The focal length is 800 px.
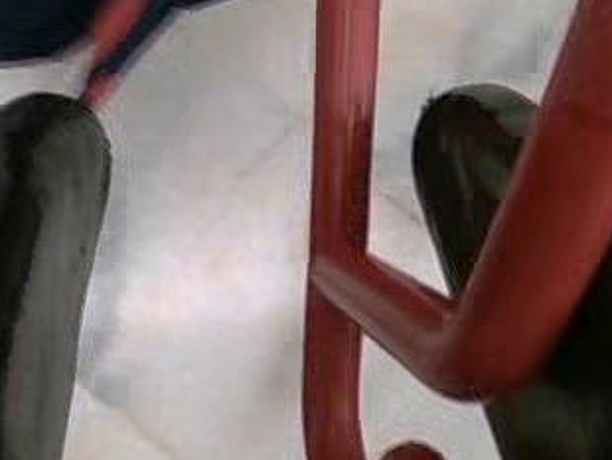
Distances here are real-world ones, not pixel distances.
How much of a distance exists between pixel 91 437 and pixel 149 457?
2.16 inches

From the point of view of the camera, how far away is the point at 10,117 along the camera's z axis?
8.5 cm

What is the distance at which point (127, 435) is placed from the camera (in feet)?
2.348

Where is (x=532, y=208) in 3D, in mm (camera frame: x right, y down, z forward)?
(17, -2, 62)

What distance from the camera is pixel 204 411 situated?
2.387ft

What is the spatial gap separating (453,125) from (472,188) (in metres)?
0.013

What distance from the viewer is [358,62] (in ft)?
0.329

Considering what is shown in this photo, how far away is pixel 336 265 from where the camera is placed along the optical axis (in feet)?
0.321

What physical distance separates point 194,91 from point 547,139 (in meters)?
0.669

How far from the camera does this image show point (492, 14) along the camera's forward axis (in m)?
0.768

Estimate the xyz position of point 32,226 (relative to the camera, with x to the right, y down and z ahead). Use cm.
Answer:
(-2.5, 0.0, 7.0)

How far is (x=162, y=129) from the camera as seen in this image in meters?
0.704

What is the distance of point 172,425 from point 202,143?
257mm

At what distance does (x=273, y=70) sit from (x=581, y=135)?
2.231ft

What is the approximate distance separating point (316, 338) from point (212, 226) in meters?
0.616

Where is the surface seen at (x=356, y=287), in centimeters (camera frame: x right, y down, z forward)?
(0.6, 0.6, 9.3)

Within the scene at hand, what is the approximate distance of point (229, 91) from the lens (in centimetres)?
71.5

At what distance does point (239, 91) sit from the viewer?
2.353ft
